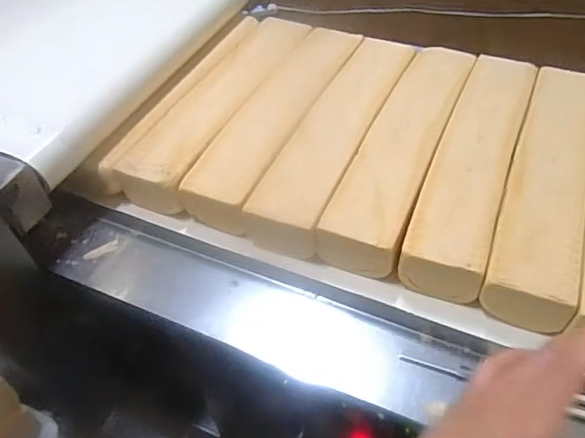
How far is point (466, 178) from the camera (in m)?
0.572
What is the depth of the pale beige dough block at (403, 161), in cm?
61.9
